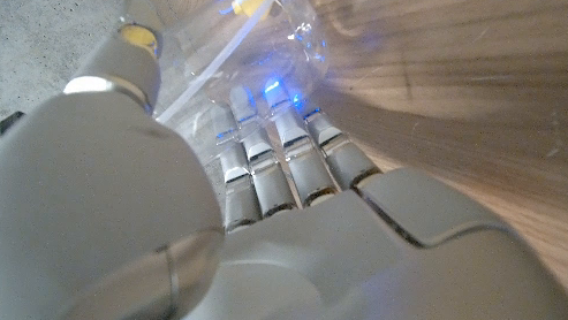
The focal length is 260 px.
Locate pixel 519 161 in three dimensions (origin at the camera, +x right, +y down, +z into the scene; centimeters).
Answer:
(9.8, 0.0, 11.3)

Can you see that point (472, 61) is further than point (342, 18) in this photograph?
No

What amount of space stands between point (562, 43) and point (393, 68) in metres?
0.064

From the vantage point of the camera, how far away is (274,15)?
0.373 ft

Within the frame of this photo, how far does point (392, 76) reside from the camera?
0.142 metres

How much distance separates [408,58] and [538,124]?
0.055m

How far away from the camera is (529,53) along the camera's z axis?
88 mm

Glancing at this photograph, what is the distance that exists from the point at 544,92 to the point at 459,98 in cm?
2.9

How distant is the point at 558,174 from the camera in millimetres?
103

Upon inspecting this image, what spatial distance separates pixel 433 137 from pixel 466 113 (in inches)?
0.97

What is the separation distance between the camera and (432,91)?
12.7 centimetres

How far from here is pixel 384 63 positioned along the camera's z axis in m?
0.141

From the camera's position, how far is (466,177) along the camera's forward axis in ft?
0.462

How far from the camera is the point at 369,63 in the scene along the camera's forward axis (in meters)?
0.150

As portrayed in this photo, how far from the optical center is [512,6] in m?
0.085

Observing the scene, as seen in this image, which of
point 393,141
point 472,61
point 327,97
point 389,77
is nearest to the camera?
point 472,61

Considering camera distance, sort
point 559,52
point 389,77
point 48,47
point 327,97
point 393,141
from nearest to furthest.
point 559,52 → point 389,77 → point 393,141 → point 327,97 → point 48,47

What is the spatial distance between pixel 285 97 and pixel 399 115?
74mm

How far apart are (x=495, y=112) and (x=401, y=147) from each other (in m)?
0.064

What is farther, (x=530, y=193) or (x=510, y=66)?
(x=530, y=193)

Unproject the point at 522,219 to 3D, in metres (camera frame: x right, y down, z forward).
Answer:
(0.112, 0.025, 0.127)

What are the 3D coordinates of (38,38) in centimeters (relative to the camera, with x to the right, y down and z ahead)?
(-62.0, -28.3, 61.4)
